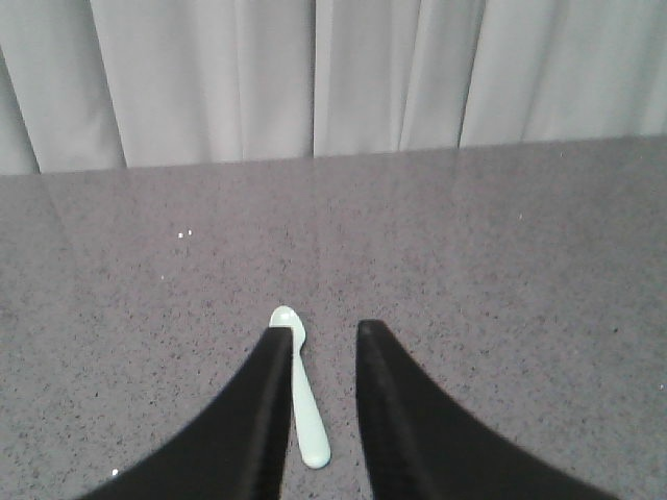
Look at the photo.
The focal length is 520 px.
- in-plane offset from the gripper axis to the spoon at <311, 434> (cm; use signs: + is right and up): (-0.4, -22.2)
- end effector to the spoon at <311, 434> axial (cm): 21.2
